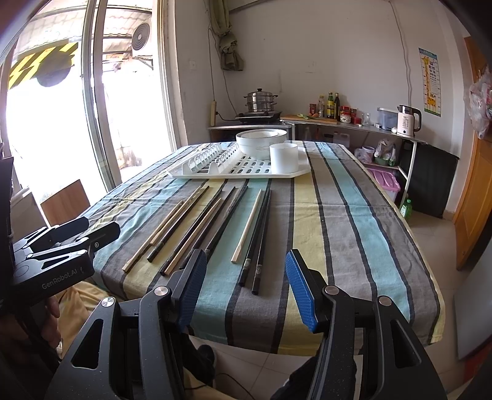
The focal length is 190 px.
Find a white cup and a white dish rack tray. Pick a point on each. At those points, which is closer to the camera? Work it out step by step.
White cup: at (284, 156), depth ~ 40.7 cm
White dish rack tray: at (223, 166), depth ~ 49.2 cm
Compare the depths: 40.7 < 49.2
Closer to the camera: white cup
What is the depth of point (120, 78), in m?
2.126
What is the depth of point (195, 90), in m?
1.305
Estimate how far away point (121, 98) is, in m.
2.200
